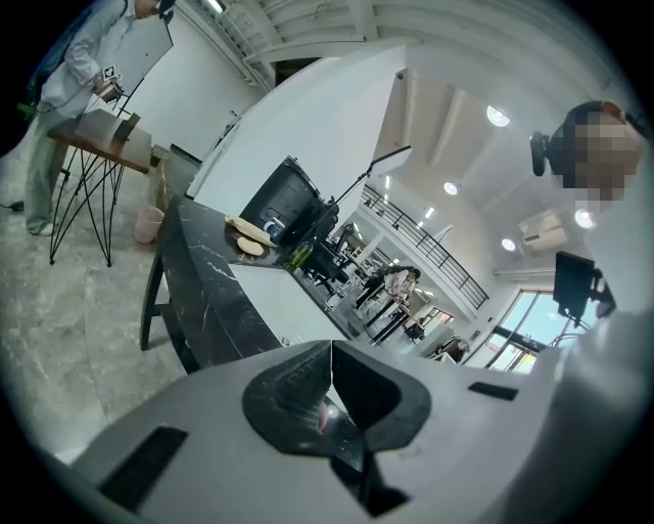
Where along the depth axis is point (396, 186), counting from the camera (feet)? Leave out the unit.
18.6

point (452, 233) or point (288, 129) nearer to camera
point (288, 129)

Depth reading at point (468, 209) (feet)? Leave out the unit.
13.8

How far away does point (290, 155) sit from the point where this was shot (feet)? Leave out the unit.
3.9

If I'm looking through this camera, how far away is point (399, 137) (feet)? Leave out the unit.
14.7

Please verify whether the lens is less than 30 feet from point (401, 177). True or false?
True

